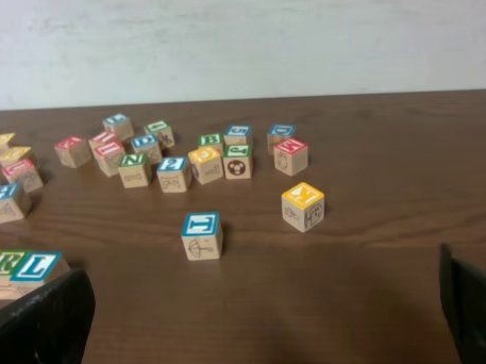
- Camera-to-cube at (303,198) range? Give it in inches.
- It's roughly 12.8 inches from the lens.
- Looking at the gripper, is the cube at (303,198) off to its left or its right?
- Should be right.
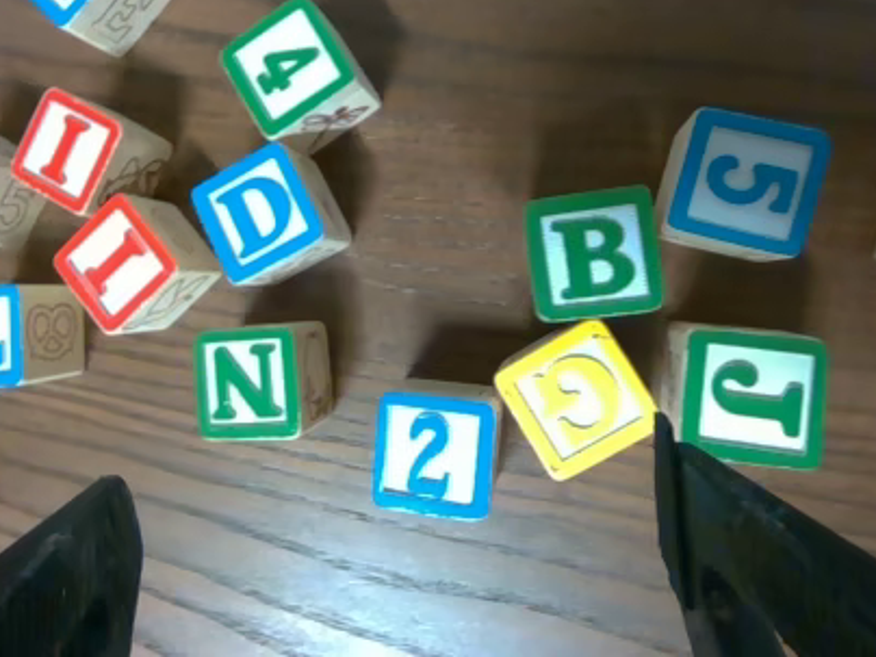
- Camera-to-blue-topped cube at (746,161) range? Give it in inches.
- It's roughly 6.4 inches from the lens.
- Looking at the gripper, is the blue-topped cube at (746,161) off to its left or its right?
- Should be right.
